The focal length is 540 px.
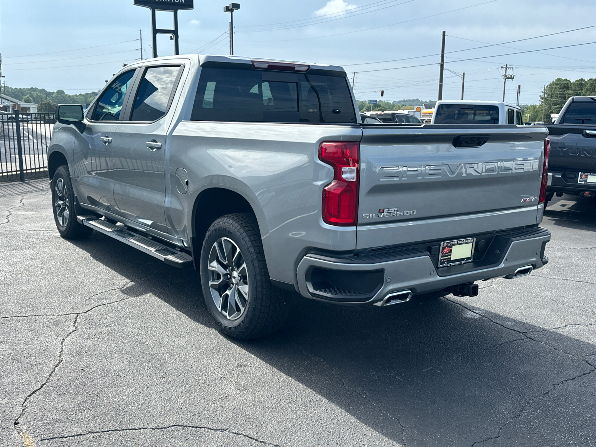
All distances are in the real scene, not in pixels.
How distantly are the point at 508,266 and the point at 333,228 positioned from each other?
1418mm

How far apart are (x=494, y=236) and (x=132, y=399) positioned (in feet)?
8.43

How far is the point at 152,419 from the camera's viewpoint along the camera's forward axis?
9.74ft

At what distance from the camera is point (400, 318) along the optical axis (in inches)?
178

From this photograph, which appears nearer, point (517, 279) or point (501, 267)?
point (501, 267)

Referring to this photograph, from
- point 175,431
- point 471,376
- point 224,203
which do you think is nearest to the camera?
point 175,431

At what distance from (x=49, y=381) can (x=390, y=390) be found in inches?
83.1

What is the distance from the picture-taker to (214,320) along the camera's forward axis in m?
4.08

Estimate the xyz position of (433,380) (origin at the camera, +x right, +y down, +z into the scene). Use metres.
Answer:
(0.87, 1.01, 3.47)

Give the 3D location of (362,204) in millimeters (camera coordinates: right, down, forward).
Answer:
(363, -106, 3035)

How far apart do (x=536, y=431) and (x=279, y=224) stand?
1.84 meters

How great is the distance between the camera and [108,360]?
3.64 metres

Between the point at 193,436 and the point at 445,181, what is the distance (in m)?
2.07

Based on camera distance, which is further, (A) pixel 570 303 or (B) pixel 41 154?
(B) pixel 41 154

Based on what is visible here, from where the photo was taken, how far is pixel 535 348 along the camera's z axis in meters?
4.01

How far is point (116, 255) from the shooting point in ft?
20.6

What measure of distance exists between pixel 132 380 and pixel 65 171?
3.97 meters

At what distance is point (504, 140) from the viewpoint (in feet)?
11.8

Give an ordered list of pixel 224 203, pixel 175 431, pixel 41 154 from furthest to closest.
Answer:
pixel 41 154 → pixel 224 203 → pixel 175 431

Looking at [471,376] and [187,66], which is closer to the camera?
[471,376]

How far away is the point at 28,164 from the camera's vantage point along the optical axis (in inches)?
582

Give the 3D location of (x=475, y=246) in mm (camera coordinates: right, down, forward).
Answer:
(1196, 154, 3633)

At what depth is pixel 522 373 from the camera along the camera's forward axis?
3609 mm
